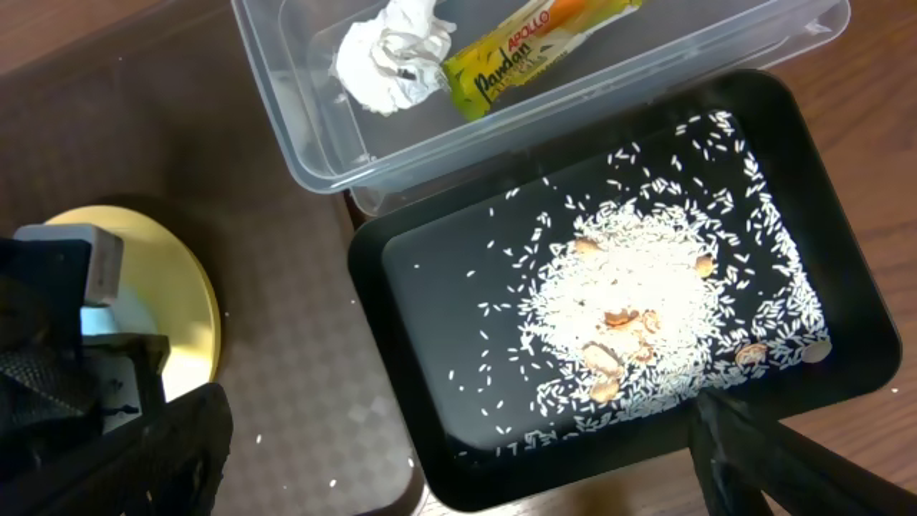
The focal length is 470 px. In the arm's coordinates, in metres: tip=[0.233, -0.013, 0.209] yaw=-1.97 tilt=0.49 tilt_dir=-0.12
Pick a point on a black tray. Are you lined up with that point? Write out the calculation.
Black tray: pixel (476, 485)
Going straight down, the gripper lands at: (502, 321)
Offset right in the picture ≈ -0.016 m
Offset up in the picture ≈ -0.103 m
Picture right, in the arm's axes = (cos(yaw), sin(yaw)) = (cos(-1.97), sin(-1.97)) = (-0.389, -0.921)
Picture up, in the arm's axes = (-sin(yaw), cos(yaw)) = (0.921, -0.389)
Move = offset right · picture right + offset up · picture up = -0.016 · (-0.389, -0.921) + (-0.103) · (0.921, -0.389) = (-0.089, 0.055) m
Target = tip + move = (0.233, -0.013) + (-0.089, 0.055) = (0.144, 0.042) m
Distance to move = √((-0.089)² + 0.055²) = 0.105 m
Lined up (within 0.02 m)? 0.105 ≥ 0.02, so no
